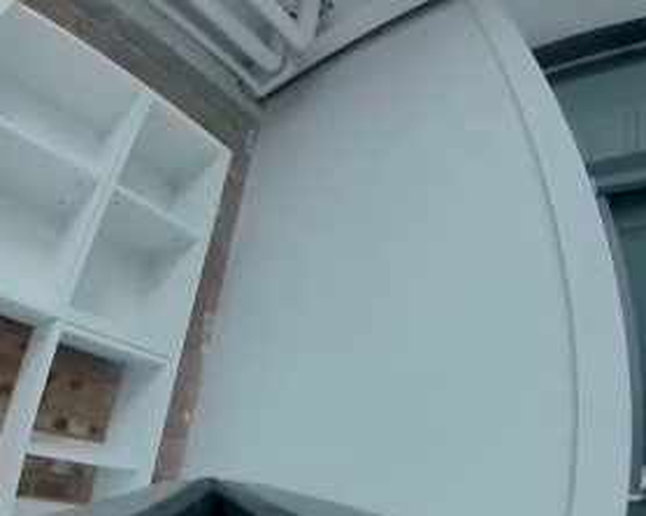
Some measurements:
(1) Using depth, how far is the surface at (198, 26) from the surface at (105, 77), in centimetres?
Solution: 70.2 cm.
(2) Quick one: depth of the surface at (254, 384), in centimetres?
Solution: 97.8 cm.
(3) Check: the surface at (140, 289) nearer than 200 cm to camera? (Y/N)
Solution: Y.
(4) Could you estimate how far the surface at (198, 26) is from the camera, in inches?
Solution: 50.7 in.
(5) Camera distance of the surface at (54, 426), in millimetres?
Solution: 667 mm.
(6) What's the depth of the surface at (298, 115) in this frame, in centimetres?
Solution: 156.9 cm.
